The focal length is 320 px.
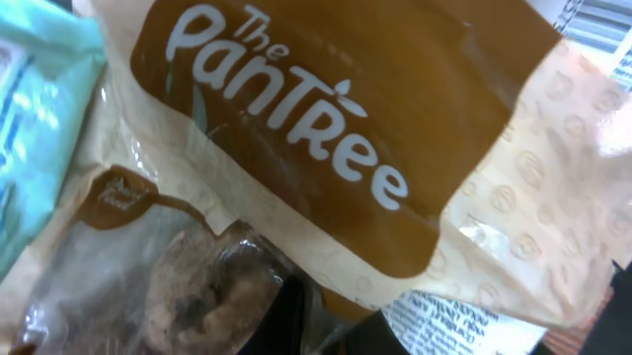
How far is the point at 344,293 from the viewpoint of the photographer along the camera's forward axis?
0.08 metres

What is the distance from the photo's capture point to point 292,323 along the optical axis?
0.222 feet

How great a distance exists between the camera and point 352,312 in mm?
72

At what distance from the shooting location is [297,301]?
3.03 inches

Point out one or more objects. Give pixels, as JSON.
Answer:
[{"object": "PanTree bag", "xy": [326, 128]}]

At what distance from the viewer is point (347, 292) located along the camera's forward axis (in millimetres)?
80

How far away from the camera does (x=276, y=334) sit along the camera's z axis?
6.2 cm

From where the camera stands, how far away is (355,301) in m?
0.08
